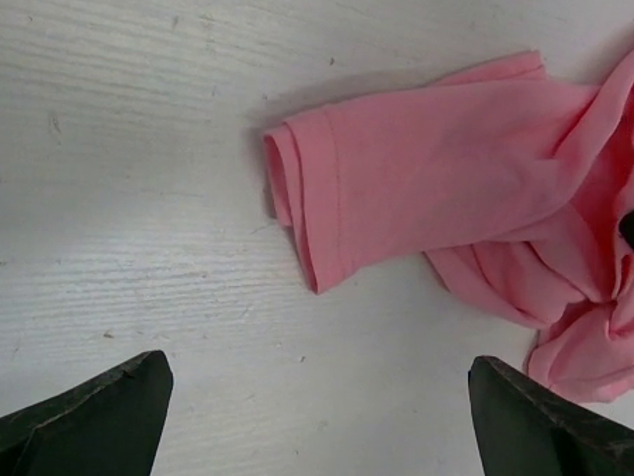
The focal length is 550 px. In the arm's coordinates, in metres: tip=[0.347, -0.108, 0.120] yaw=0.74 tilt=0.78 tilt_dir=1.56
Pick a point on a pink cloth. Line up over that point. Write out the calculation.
Pink cloth: at (502, 169)
Where the gripper would land: (188, 275)
Gap right in the image: about 0.153 m
Gap up in the image: about 0.036 m
Image right, in the arm's axes = (cos(yaw), sin(yaw)) = (cos(0.74), sin(0.74)) = (0.738, 0.674)
Image up, in the arm's axes = (-sin(yaw), cos(yaw)) = (-0.674, 0.738)
Move = gap right * image right + gap up * image up = 0.153 * (0.738, 0.674) + 0.036 * (-0.674, 0.738) = (0.089, 0.130) m
Goal = tip + move = (0.347, -0.108) + (0.089, 0.130) = (0.436, 0.022) m
Distance to move = sqrt(0.089^2 + 0.130^2) = 0.158 m
Lined up to begin with (within 0.02 m)? 0.158 >= 0.02, so no
